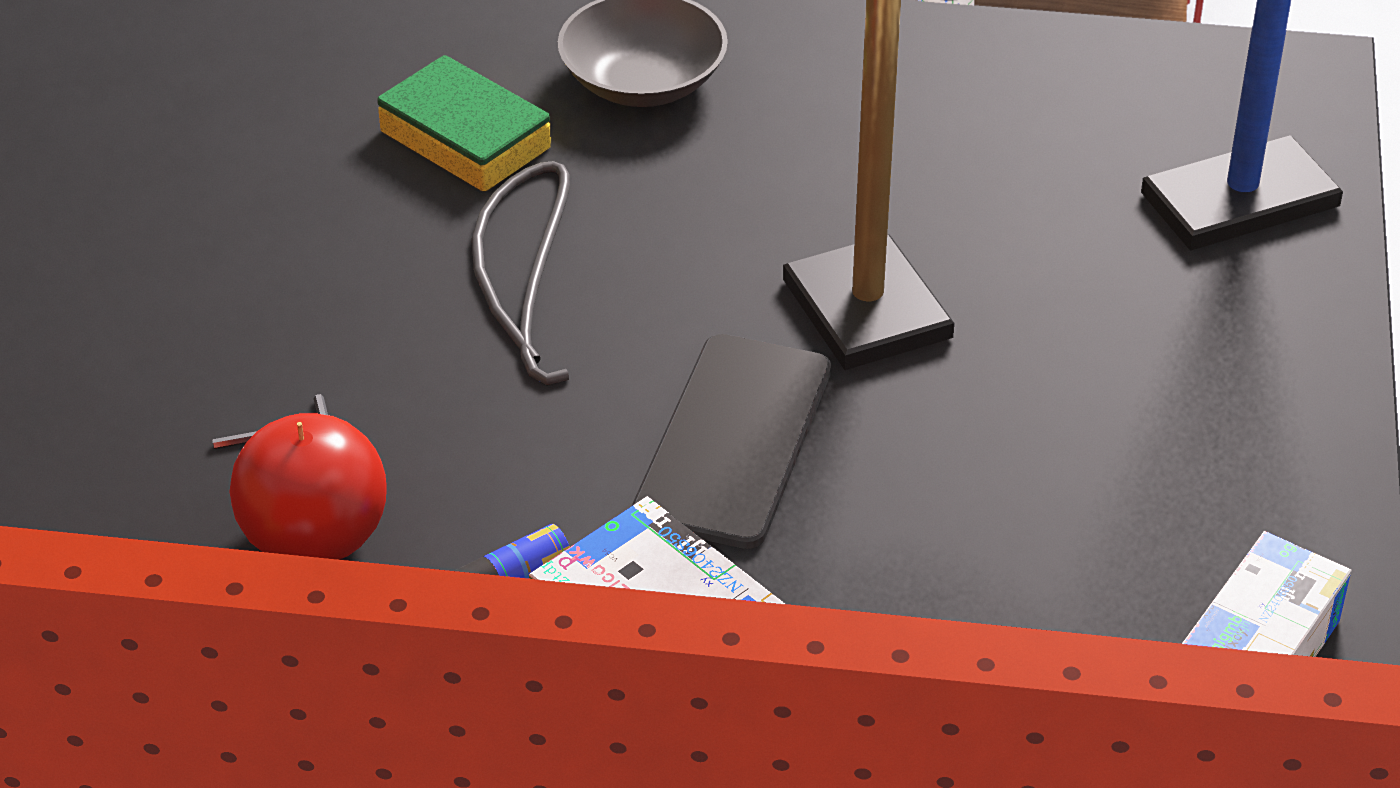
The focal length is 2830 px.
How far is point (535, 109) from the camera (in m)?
1.66
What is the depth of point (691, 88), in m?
1.68
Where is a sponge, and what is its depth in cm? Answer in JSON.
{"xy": [464, 122], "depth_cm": 164.7}
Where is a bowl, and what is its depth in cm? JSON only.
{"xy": [642, 49], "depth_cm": 173.5}
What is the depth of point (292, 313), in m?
1.57
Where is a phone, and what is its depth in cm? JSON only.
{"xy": [736, 438], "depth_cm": 148.3}
